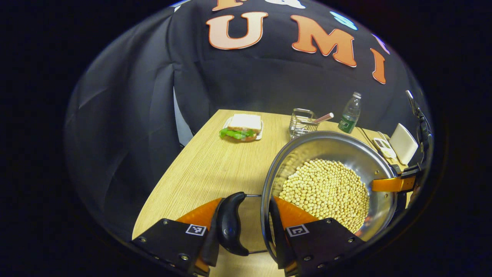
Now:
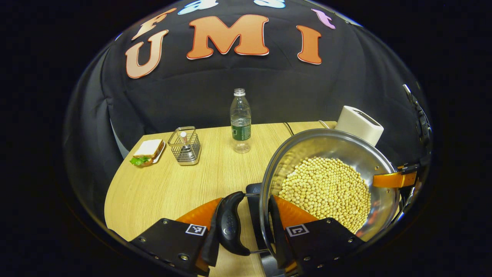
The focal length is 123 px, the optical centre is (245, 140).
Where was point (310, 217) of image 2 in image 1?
on the gripper
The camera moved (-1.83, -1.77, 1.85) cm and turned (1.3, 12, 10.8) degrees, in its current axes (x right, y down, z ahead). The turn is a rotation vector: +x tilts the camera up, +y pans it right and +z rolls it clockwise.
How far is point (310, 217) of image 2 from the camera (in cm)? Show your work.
Same point in image 1: it moves with the camera, so can't triangulate
Depth ≈ 7.5 cm
